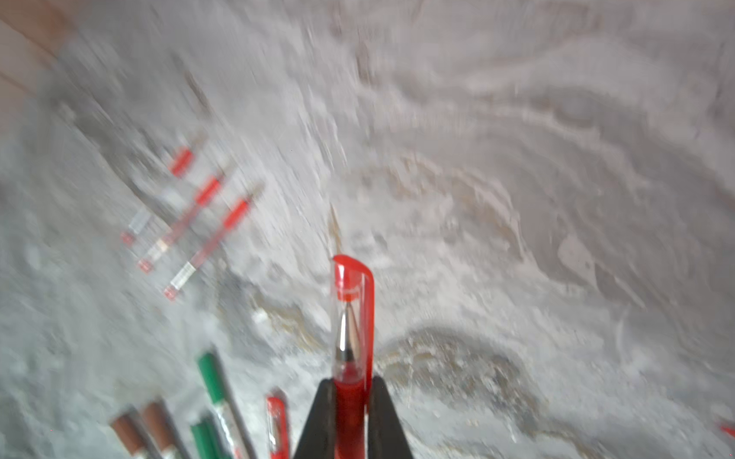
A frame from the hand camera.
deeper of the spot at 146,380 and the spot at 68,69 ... spot at 68,69
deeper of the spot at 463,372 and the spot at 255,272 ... spot at 255,272
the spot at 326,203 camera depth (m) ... 0.258
